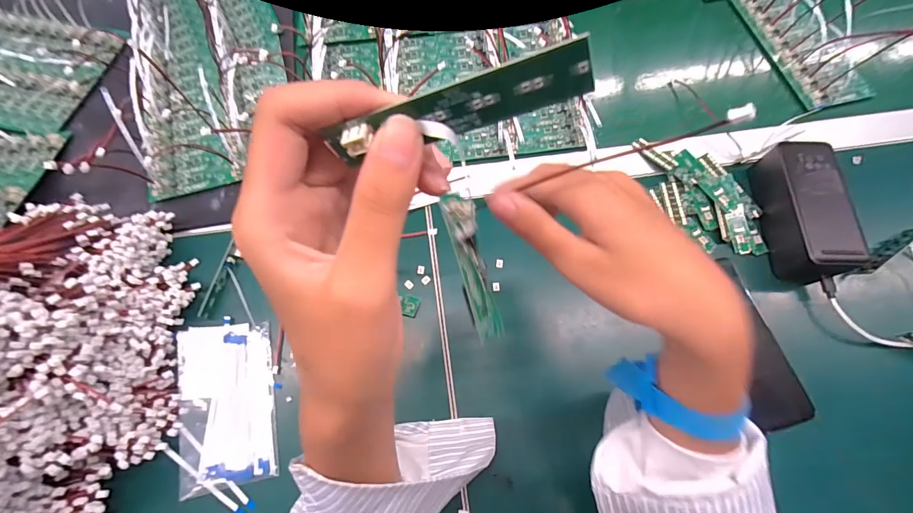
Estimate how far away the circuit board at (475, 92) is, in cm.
11.9
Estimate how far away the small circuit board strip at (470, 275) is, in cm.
22.0
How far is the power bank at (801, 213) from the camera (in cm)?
38.6
